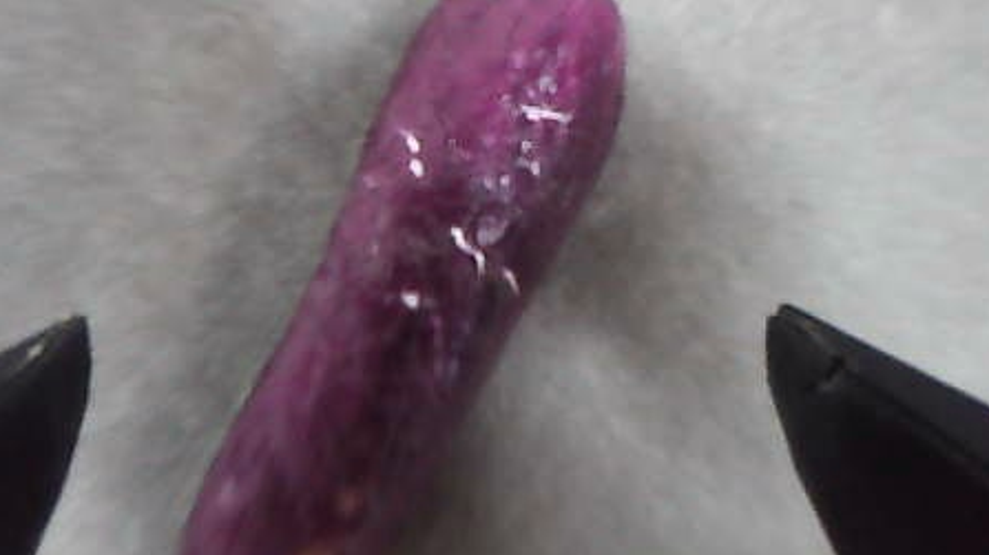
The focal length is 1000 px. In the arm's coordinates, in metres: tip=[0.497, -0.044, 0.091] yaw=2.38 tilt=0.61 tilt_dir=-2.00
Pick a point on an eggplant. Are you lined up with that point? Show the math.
Eggplant: pixel (450, 297)
Going straight down, the gripper lands at: (488, 346)
Gap right in the picture ≈ -0.005 m
Gap up in the picture ≈ 0.008 m
Picture right, in the arm's axes = (cos(yaw), sin(yaw)) = (cos(2.38), sin(2.38)) = (-0.724, 0.690)
Picture up, in the arm's axes = (-sin(yaw), cos(yaw)) = (-0.690, -0.724)
Move = gap right × picture right + gap up × picture up = -0.005 × (-0.724, 0.690) + 0.008 × (-0.690, -0.724) = (-0.002, -0.009) m
Target = tip + move = (0.497, -0.044) + (-0.002, -0.009) = (0.495, -0.053) m
Length of the move = √((-0.002)² + (-0.009)²) = 0.009 m
Lined up (within 0.02 m)? 0.009 < 0.02, so yes
